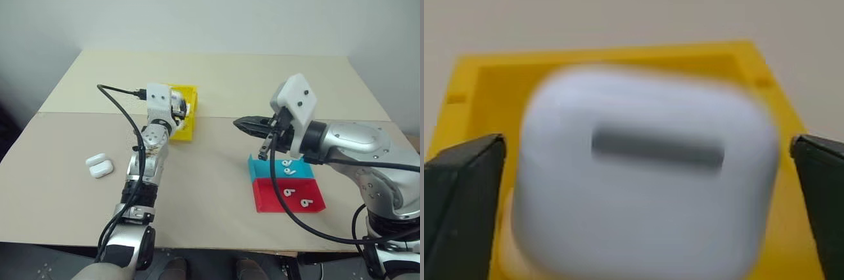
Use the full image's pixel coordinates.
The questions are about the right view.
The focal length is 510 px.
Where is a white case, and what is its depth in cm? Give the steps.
Position in the image: (639, 193)
Opposite edges: (516, 171), (773, 191)
Span in pixels = sqrt((773 - 516)^2 + (191 - 171)^2) = 258 px
Physical span ≈ 4.8 cm
Depth = focal length * physical span / span in pixels = 510 * 4.8 / 258 = 9.5 cm
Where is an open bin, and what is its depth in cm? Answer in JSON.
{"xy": [476, 81], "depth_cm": 20.5}
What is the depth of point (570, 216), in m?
0.093
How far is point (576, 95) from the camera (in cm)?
9.1
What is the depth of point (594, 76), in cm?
9.4
